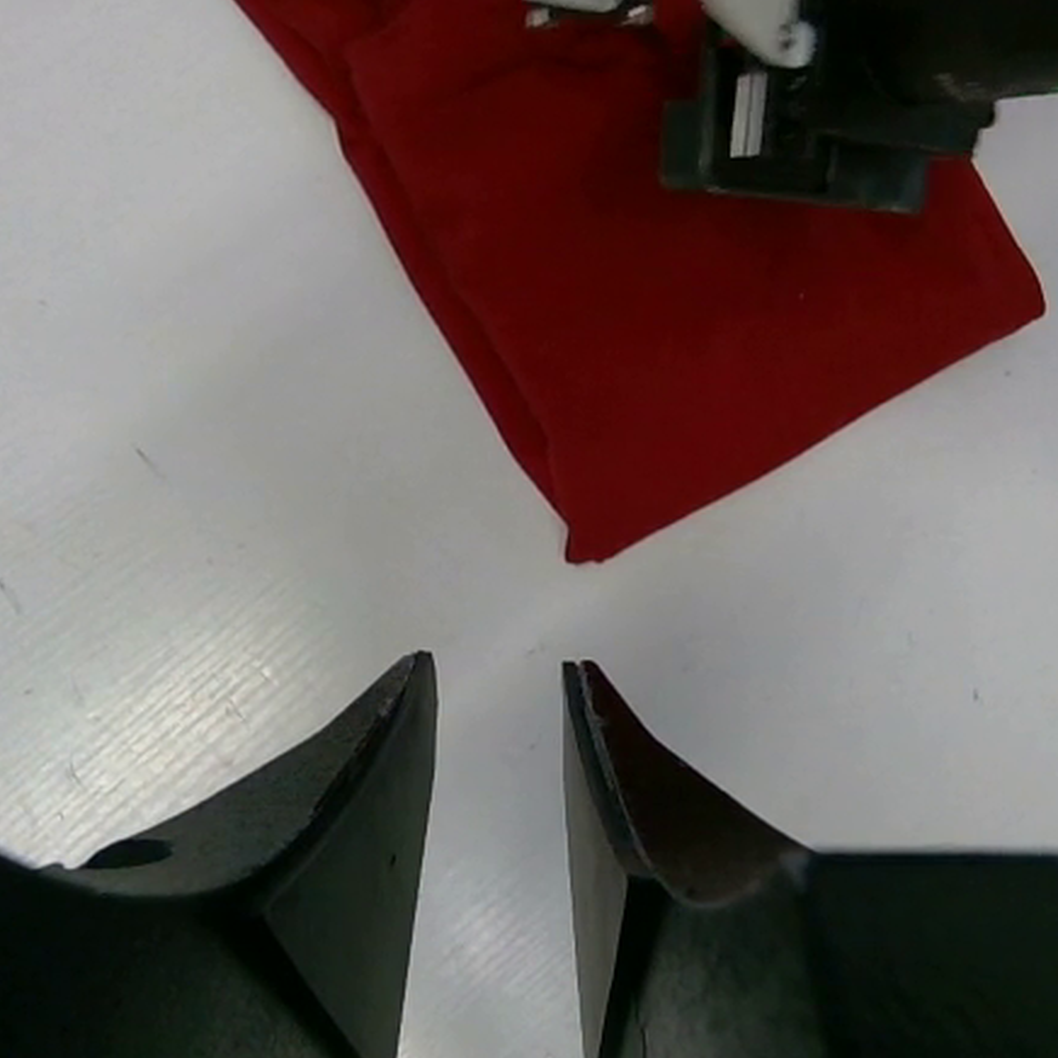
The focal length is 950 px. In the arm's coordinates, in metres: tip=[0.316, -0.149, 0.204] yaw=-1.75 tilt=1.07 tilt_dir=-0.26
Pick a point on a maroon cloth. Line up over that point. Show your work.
Maroon cloth: pixel (658, 340)
Where the gripper would land: (437, 710)
Offset right in the image: about 0.077 m
Offset up in the image: about 0.137 m
Image right, in the arm's axes = (cos(yaw), sin(yaw)) = (cos(-1.75), sin(-1.75)) = (-0.178, -0.984)
Image up, in the arm's axes = (-sin(yaw), cos(yaw)) = (0.984, -0.178)
Move = offset right * image right + offset up * image up = 0.077 * (-0.178, -0.984) + 0.137 * (0.984, -0.178) = (0.121, -0.100) m
New position = tip + move = (0.316, -0.149) + (0.121, -0.100) = (0.437, -0.249) m
Distance to move = sqrt(0.121^2 + (-0.100)^2) = 0.157 m
Lined up to begin with (within 0.02 m)? 0.157 >= 0.02, so no
